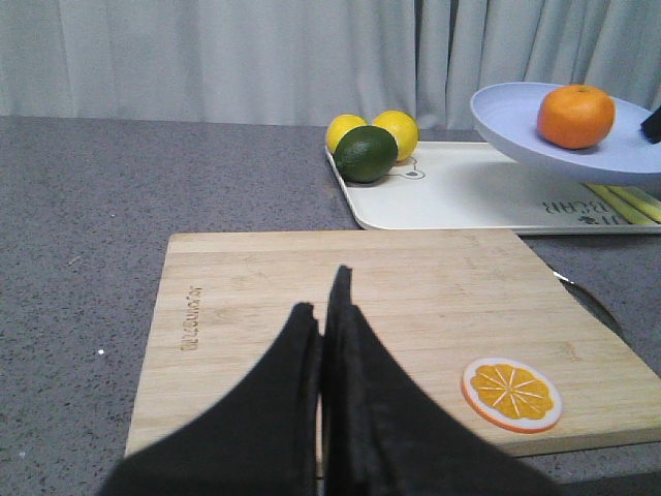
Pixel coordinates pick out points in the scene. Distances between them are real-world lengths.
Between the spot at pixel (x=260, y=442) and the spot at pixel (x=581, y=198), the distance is 64.8 cm.
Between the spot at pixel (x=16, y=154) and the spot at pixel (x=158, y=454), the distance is 67.8 cm.
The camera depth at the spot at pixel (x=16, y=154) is 62.1 cm.
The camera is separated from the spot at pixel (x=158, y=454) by 6.0 cm.
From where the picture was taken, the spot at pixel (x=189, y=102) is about 77.5 cm away.
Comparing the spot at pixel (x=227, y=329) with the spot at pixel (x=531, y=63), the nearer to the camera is the spot at pixel (x=227, y=329).
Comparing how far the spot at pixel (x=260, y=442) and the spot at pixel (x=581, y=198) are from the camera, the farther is the spot at pixel (x=581, y=198).
